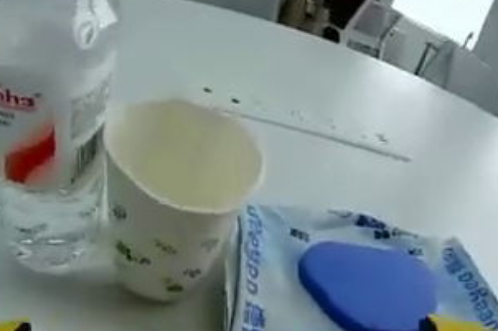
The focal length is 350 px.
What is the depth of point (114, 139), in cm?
13.8
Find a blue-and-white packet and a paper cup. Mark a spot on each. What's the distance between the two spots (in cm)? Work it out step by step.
Blue-and-white packet: pixel (277, 328), depth ≈ 16.2 cm
Paper cup: pixel (183, 160), depth ≈ 16.8 cm
Gap across the image ≈ 9.6 cm
Depth gap = 16.8 - 16.2 = 0.6 cm
Distance = sqrt(gap across the image^2 + depth gap^2) = sqrt(9.6^2 + 0.6^2) = 9.6 cm
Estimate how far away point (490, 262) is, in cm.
27.0
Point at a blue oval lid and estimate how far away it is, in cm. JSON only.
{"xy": [376, 292], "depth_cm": 19.2}
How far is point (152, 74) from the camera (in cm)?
38.5
